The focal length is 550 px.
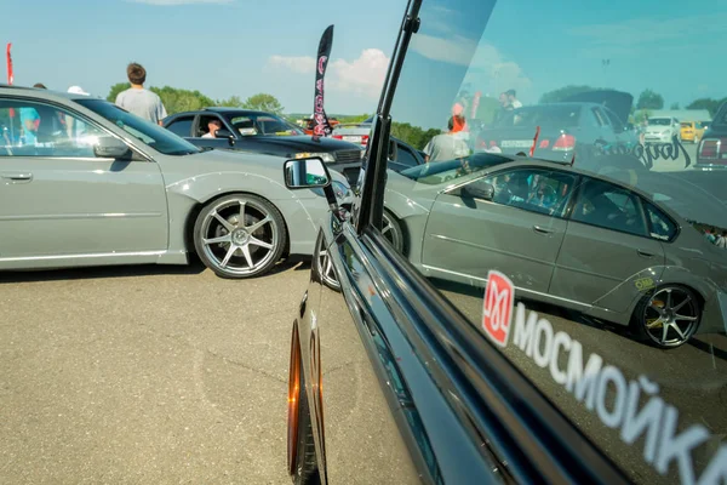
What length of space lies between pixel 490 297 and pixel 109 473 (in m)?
2.07

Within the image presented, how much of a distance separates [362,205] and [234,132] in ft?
25.6

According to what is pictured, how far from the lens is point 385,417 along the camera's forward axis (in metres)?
0.91

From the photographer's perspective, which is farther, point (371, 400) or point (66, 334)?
point (66, 334)

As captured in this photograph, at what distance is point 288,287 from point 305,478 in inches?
117

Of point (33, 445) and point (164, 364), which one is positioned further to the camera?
point (164, 364)

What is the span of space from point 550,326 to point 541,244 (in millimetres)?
154

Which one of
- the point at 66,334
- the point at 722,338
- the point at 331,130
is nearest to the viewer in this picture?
the point at 722,338

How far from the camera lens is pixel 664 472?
57 centimetres

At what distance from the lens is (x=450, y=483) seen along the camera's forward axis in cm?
67

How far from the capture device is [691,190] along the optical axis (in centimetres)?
70

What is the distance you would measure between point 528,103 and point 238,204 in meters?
4.04

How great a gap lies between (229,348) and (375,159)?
2240 mm

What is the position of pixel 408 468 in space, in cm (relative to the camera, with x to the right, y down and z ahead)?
(6, 31, 77)

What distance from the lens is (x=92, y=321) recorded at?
3.88 meters

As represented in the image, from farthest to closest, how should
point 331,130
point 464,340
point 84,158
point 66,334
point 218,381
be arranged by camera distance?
point 331,130, point 84,158, point 66,334, point 218,381, point 464,340

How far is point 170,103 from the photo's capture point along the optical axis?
42.2 metres

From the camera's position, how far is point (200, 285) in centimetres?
470

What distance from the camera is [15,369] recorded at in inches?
125

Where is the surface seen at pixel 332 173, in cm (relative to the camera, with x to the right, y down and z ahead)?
(-29, -64, 513)

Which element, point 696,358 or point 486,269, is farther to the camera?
point 486,269

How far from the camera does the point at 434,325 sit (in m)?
0.96

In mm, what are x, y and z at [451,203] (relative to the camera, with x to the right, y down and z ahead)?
(186, -83, 1171)
